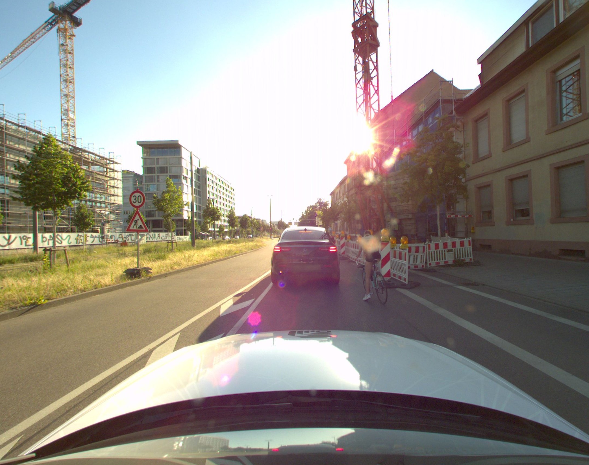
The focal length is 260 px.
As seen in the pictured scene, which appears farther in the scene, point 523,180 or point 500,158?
point 500,158

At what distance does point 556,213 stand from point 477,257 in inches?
132

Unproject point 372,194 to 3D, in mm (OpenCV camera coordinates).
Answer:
(4779, -2288, 15858)

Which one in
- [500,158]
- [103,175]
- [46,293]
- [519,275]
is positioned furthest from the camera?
[103,175]

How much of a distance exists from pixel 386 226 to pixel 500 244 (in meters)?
5.57

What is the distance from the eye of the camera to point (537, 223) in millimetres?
10719

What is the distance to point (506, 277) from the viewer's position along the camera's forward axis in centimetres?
766

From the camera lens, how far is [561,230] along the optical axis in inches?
383

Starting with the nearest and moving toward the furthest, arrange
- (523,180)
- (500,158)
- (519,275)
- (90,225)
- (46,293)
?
(46,293) → (519,275) → (523,180) → (500,158) → (90,225)

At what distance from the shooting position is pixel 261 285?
780cm

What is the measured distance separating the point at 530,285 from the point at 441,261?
3.64m

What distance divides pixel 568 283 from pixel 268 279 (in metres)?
8.21

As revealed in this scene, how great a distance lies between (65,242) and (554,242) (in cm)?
5980

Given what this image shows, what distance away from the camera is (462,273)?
29.1 feet

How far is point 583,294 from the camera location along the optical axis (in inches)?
215

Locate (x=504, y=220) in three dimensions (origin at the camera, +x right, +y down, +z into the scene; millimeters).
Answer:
(10342, -583, 12471)

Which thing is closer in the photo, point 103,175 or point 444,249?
point 444,249

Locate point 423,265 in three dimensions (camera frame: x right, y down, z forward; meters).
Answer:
(5.05, 1.28, 10.04)

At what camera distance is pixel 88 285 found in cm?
711

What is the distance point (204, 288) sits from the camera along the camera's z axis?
7.49 metres

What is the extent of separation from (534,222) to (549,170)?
215 centimetres

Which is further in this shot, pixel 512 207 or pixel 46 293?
pixel 512 207

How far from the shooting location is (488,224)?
44.3ft
